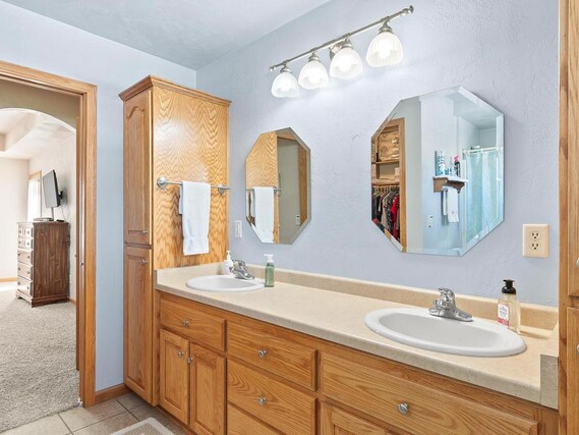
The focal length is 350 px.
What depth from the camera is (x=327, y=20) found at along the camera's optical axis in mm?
1932

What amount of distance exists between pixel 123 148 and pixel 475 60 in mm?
2126

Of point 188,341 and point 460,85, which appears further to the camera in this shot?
point 188,341

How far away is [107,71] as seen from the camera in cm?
235

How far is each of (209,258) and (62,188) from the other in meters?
4.10

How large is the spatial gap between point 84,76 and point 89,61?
110 mm

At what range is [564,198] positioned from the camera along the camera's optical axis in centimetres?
81

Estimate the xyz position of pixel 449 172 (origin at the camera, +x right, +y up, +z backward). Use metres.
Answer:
(0.67, 0.19, -1.50)

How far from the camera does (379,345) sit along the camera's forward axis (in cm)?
109

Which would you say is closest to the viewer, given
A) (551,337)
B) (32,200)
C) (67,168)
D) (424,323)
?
(551,337)

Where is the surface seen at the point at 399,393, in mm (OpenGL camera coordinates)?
(324, -522, -1058)

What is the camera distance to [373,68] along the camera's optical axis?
1735 millimetres

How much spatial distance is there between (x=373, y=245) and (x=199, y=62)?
1.96 m

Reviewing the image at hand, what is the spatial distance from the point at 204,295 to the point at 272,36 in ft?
5.41

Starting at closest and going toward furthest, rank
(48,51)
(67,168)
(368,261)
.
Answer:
(368,261)
(48,51)
(67,168)

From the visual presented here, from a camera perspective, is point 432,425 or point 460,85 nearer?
point 432,425

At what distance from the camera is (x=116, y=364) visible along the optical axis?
2.37 metres

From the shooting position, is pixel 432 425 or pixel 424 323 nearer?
pixel 432 425

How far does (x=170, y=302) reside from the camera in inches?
78.3

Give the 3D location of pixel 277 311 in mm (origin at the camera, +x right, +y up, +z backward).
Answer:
(-51, -385, -1450)

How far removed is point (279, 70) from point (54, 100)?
229cm

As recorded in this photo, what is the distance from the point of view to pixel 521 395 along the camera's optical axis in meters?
0.86

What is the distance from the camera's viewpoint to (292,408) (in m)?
1.33
